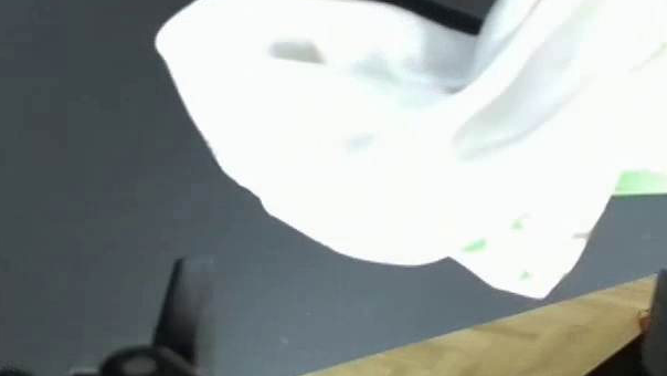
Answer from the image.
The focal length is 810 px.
Measure the straight-line distance from the spot at (12,313) to the spot at (63,131). (Unit: meters) Leave out the unit.
Answer:
0.199
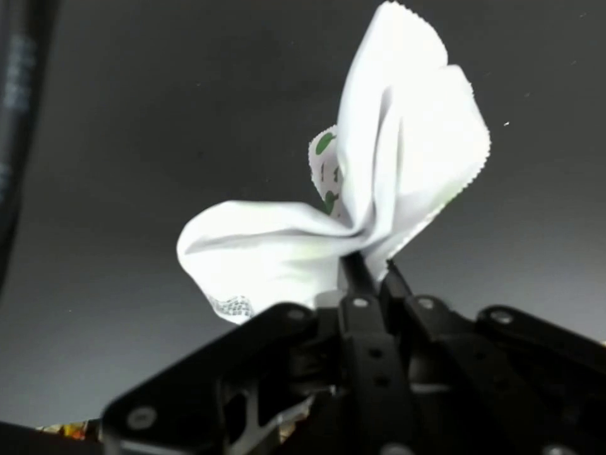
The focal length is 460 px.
Measure the straight-line distance from the spot at (577,282) to the spot at (347,306). (Unit: meters) Leave out the unit.
Answer:
0.455
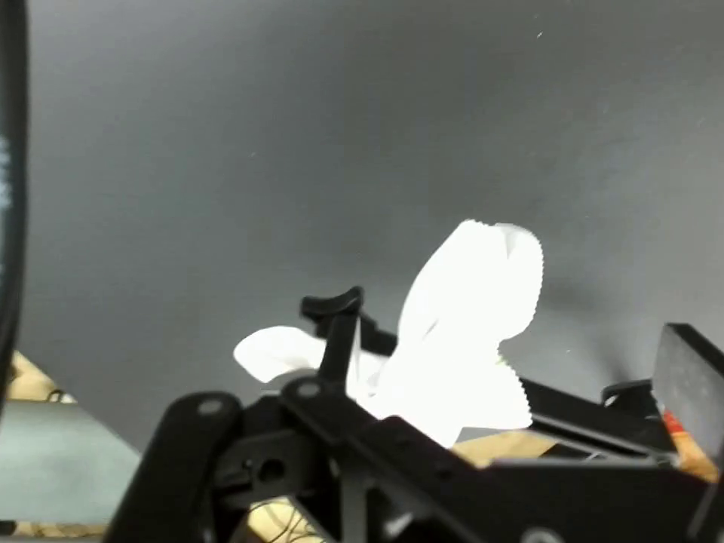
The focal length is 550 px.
Measure the straight-line distance from the spot at (582,234) to the spot at (136,121). (Unit: meters) Leave out the unit.
Answer:
0.391
